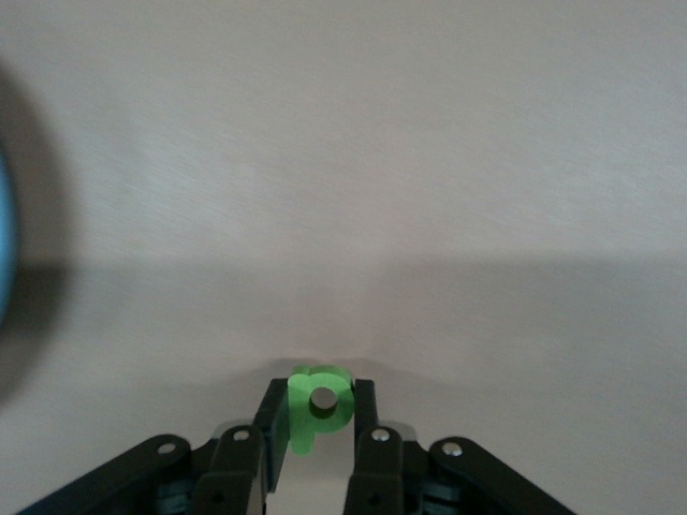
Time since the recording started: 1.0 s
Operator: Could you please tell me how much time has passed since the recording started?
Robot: 1.0 s has passed since the recording started.
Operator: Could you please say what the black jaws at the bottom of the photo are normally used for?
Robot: Gripping and picking up objects
Operator: The green letter at pixel <318, 408> — depth in millimeters?
Robot: 155 mm
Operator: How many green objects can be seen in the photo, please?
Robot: One
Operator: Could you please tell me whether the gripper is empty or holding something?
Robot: Holding something
